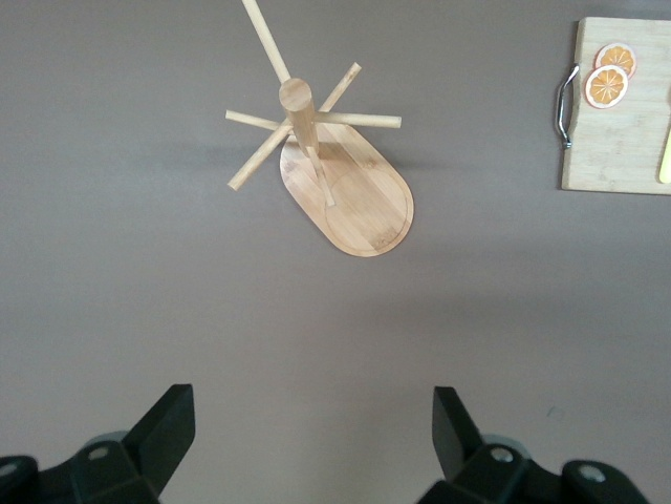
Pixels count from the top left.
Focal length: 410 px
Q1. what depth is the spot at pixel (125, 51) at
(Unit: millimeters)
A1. It's about 564 mm away.

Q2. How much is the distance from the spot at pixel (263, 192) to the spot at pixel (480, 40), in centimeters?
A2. That's roughly 38.1 cm.

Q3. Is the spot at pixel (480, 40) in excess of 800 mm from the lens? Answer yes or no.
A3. No

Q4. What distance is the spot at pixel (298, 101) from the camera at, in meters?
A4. Roughly 0.300 m from the viewpoint.

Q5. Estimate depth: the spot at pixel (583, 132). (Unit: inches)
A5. Maybe 22.9 in.

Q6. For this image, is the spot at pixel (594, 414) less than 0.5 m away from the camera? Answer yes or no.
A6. No

